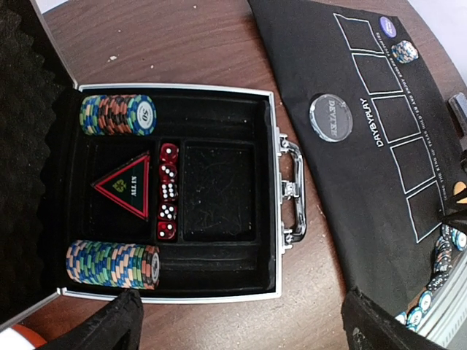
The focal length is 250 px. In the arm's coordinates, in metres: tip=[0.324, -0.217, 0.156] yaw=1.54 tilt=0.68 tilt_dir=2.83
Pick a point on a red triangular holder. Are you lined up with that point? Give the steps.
Red triangular holder: pixel (125, 185)
Spot straight below the gripper: (213, 266)
Offset right in the image ≈ -0.087 m
Offset up in the image ≈ 0.075 m
Image right, in the arm's axes = (cos(yaw), sin(yaw)) = (cos(1.54), sin(1.54)) = (0.031, 1.000)
Image up, in the arm's axes = (-sin(yaw), cos(yaw)) = (-1.000, 0.031)
Move = offset right · image right + offset up · image up = -0.087 · (0.031, 1.000) + 0.075 · (-1.000, 0.031) = (-0.078, -0.085) m
New position = tip + move = (0.324, -0.217) + (-0.078, -0.085) = (0.246, -0.302) m
Distance to move = √((-0.078)² + (-0.085)²) = 0.115 m
Lined up (within 0.02 m)? 0.115 ≥ 0.02, so no
